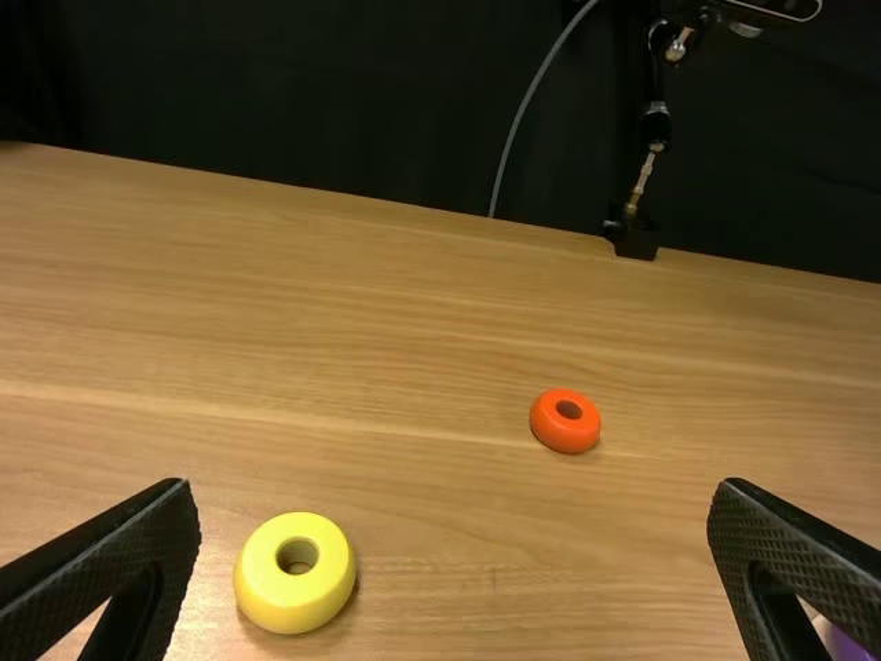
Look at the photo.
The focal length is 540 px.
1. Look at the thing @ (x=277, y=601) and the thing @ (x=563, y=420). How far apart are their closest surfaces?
13.8cm
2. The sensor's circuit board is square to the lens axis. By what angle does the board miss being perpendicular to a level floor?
34 deg
